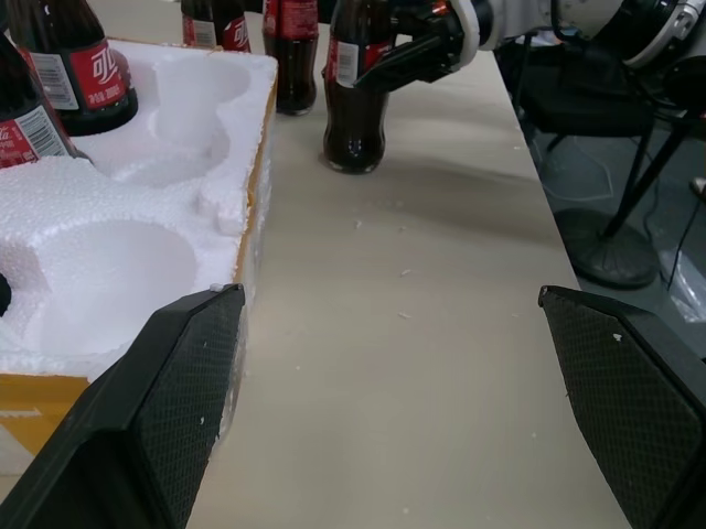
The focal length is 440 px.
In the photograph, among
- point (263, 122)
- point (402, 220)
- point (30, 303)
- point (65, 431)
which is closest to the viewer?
point (65, 431)

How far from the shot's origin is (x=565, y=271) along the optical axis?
1.071ft

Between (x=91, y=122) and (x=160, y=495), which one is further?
(x=91, y=122)

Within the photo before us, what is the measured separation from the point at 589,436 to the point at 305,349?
0.189m

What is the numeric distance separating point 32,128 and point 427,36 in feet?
0.847

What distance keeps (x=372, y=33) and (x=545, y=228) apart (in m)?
0.206

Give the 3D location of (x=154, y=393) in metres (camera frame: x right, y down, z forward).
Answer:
(-0.027, 0.018, 0.060)

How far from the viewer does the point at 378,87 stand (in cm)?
33.1

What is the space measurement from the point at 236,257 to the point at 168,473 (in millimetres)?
109

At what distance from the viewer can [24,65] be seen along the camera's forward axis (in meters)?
0.199

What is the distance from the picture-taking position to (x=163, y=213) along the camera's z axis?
0.601ft

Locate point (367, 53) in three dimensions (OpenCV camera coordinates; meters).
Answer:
(0.011, -0.155, 0.319)

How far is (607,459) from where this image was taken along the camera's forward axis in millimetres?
74

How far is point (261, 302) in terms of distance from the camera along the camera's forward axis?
27.4 cm

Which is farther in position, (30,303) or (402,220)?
(402,220)

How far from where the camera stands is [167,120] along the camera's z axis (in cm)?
28.5

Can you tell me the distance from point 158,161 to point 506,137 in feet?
1.201

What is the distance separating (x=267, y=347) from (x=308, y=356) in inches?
0.95

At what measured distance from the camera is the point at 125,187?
0.196 m

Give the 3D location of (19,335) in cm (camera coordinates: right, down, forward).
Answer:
(-12.7, 2.7, 16.5)

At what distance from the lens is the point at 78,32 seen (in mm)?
242

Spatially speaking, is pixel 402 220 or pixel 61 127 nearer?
pixel 61 127

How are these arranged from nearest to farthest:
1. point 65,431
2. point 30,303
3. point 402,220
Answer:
point 65,431, point 30,303, point 402,220
